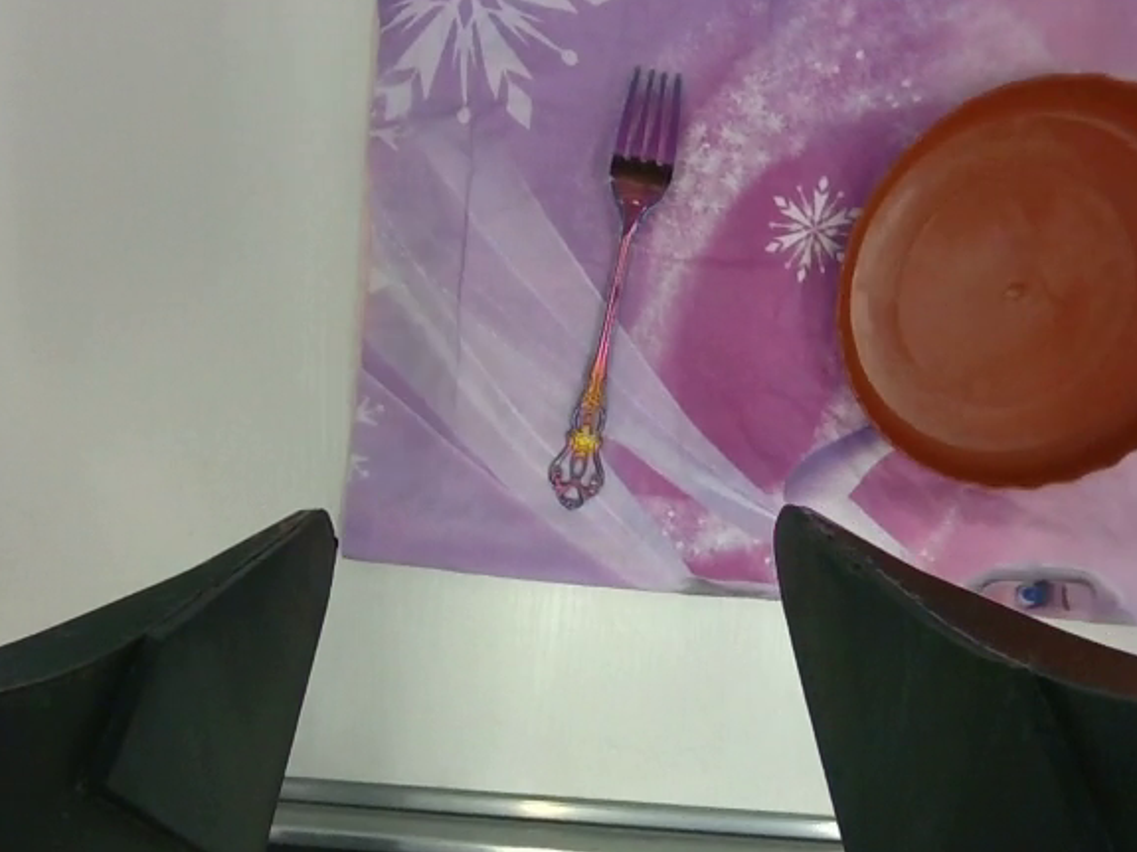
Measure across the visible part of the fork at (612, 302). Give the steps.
True size ≈ 20.0 cm
Opposite edges: (568, 509), (662, 74)
Apparent size = √((662 − 568)² + (509 − 74)²) = 445 px
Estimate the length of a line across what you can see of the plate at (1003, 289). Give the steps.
True size ≈ 17.0 cm
Opposite edges: (1003, 87), (1003, 485)
Apparent size = 485 − 87 = 398 px
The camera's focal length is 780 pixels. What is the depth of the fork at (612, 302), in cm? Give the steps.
Distance from the camera = focal length × true size ÷ apparent size = 780 × 20.0 ÷ 445 = 35.1 cm
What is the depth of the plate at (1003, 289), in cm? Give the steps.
Distance from the camera = focal length × true size ÷ apparent size = 780 × 17.0 ÷ 398 = 33.3 cm
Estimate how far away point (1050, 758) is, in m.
0.067
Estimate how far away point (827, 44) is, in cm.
33.4
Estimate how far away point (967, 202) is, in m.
0.335
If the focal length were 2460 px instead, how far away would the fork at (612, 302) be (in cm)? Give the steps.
Distance from the camera = focal length × true size ÷ apparent size = 2460 × 20.0 ÷ 445 = 110.6 cm
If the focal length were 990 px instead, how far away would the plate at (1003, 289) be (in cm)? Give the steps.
Distance from the camera = focal length × true size ÷ apparent size = 990 × 17.0 ÷ 398 = 42.3 cm
